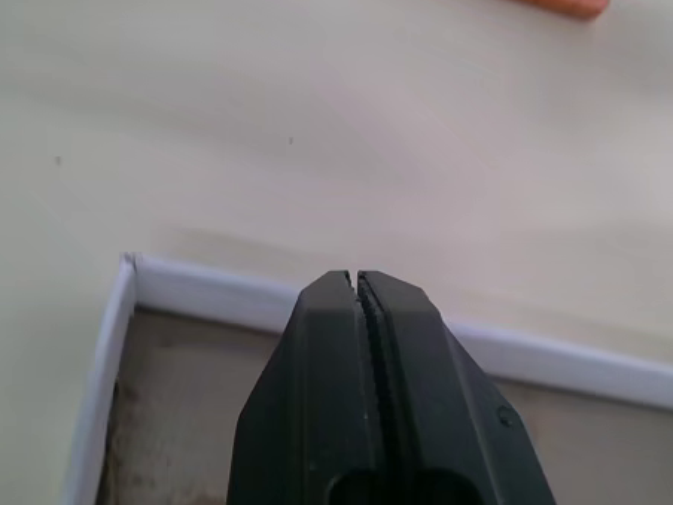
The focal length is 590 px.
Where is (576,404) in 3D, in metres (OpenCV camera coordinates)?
(0.061, 0.039, 0.152)

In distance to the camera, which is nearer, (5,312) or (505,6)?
(5,312)

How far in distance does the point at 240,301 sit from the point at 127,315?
0.073ft

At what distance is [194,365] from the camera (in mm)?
118

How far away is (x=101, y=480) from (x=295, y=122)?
98 millimetres

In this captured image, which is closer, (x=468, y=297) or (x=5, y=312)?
(x=5, y=312)

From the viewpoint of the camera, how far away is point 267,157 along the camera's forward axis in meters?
0.148

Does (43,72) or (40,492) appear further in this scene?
(43,72)

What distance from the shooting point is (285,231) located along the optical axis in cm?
14.0

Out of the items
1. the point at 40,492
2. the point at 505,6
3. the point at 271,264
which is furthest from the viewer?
the point at 505,6

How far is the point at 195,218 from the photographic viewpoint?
0.132 metres

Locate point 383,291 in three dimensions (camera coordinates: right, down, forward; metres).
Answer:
(0.007, 0.006, 0.089)

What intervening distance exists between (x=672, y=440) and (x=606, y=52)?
0.502ft

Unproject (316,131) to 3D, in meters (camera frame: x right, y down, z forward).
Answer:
(-0.006, -0.033, 0.159)

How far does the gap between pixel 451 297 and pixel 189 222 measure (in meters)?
0.067

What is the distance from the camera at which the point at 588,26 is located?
24.5 centimetres

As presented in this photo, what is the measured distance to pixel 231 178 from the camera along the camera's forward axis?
14.1 centimetres

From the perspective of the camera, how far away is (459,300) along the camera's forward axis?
0.151 meters

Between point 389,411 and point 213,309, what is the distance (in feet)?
0.213

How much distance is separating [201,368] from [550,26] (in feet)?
0.637

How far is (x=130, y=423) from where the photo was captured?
109mm

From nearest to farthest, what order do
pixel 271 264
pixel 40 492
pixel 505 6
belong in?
pixel 40 492, pixel 271 264, pixel 505 6

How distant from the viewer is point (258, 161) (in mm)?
147
